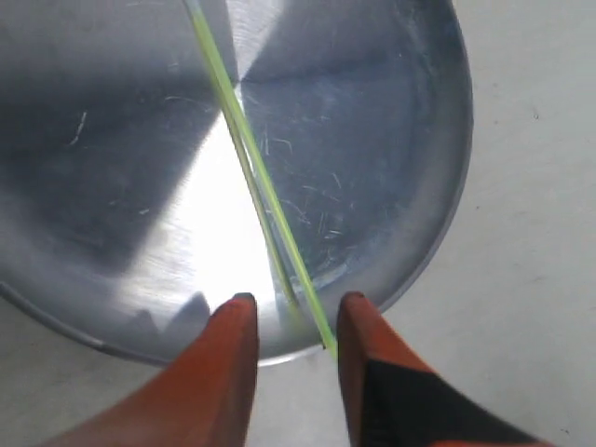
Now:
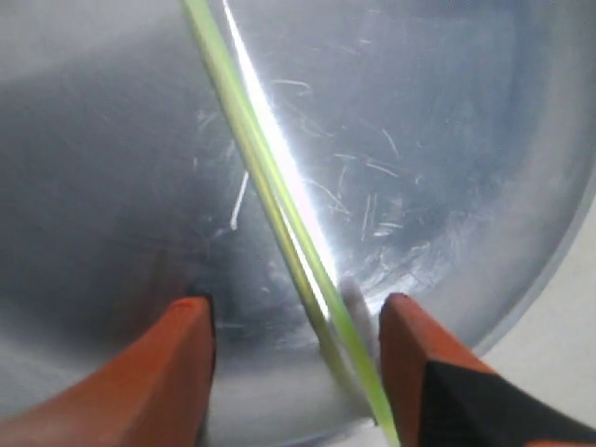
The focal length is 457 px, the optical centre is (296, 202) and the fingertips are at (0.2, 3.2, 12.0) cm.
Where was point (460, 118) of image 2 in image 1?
[378, 168]
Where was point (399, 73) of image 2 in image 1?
[343, 138]
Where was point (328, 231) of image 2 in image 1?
[296, 234]
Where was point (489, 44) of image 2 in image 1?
[397, 122]
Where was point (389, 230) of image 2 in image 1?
[334, 235]
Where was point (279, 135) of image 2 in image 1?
[270, 174]
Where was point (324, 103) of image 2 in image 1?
[298, 154]
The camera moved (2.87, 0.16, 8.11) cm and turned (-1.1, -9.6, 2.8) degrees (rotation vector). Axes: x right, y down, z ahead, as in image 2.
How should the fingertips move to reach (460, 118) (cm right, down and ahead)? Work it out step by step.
In image 1: (378, 168)
Lens distortion: small
With the camera's turn undone = (378, 168) rotated by (1.1, 9.6, -2.8) degrees = (458, 151)
Shift in y = 151 - 118 = 33 px
Pixels from centre = 151 - 202 = -51 px
Depth = (focal length * move down - pixels from centre * move ahead) / shift = (457 * 0.16 - (-51) * 8.11) / 33 = (73.12 - (-413.61)) / 33 = 486.73 / 33 = 14.7 cm
Right of the camera = (x - centre x) * depth / focal length = (460 - 296) * 14.7 / 457 = 5.3 cm
Down from the camera = (y - centre y) * depth / focal length = (118 - 202) * 14.7 / 457 = -2.7 cm
Offset = (right, down, depth) - fingertips = (5.3, -2.7, 14.7) - (0.2, 3.2, 12.0) = (5.1, -5.9, 2.7) cm
Would closing now pinch that exact spot? no
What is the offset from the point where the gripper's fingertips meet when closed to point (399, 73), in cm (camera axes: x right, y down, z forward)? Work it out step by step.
In image 1: (343, 138)
Lens distortion: small
With the camera's turn undone = (343, 138) rotated by (1.1, 9.6, -2.8) degrees = (419, 123)
Shift in y = 123 - 73 = 50 px
Pixels from centre = 123 - 202 = -79 px
Depth = (focal length * move down - pixels from centre * move ahead) / shift = (457 * 0.16 - (-79) * 8.11) / 50 = (73.12 - (-640.69)) / 50 = 713.81 / 50 = 14.3 cm
Right of the camera = (x - centre x) * depth / focal length = (399 - 296) * 14.3 / 457 = 3.2 cm
Down from the camera = (y - centre y) * depth / focal length = (73 - 202) * 14.3 / 457 = -4.0 cm
Offset = (right, down, depth) - fingertips = (3.2, -4.0, 14.3) - (0.2, 3.2, 12.0) = (3.0, -7.2, 2.3) cm
Would closing now pinch that exact spot? no
